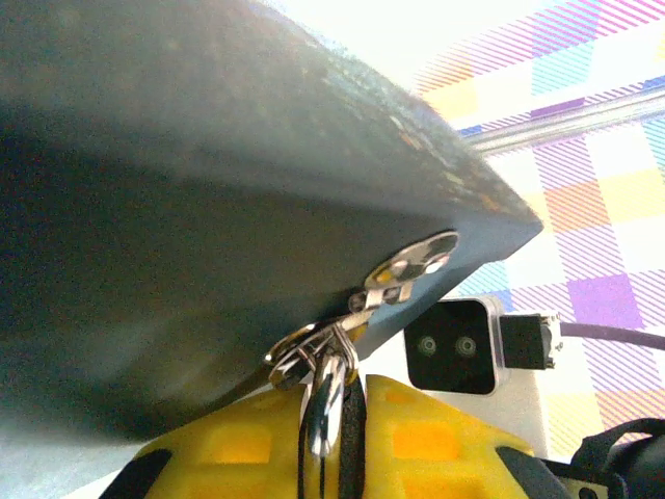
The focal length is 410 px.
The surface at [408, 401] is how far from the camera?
Roughly 7.8 centimeters from the viewpoint.
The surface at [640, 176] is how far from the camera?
Roughly 68.7 centimeters from the viewpoint.
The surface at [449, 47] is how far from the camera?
Roughly 61.3 centimeters from the viewpoint.
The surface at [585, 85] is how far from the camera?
Roughly 69.1 centimeters from the viewpoint.
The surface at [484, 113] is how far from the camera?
Roughly 75.2 centimeters from the viewpoint.
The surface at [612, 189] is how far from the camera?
Roughly 69.9 centimeters from the viewpoint.
